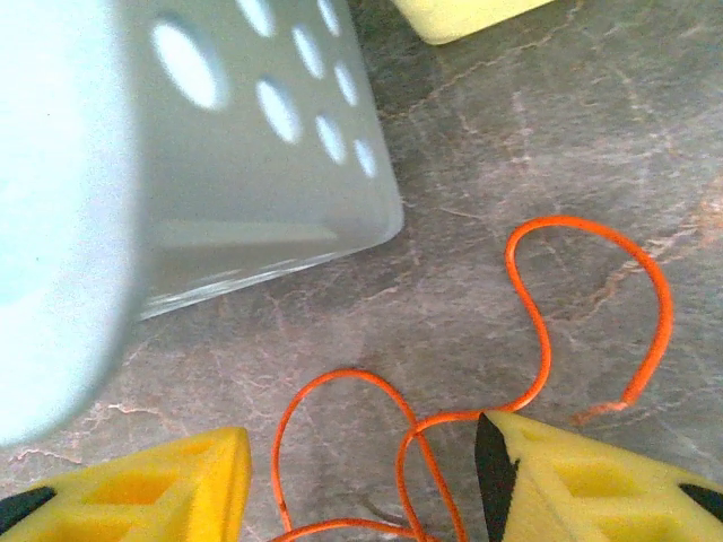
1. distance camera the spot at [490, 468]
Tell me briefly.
Close to 0.083 meters.
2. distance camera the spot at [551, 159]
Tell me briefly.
0.094 meters.
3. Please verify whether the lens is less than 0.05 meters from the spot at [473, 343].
no
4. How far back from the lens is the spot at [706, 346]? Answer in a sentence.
Its depth is about 0.085 meters.
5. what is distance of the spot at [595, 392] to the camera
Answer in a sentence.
It's 0.093 meters away.
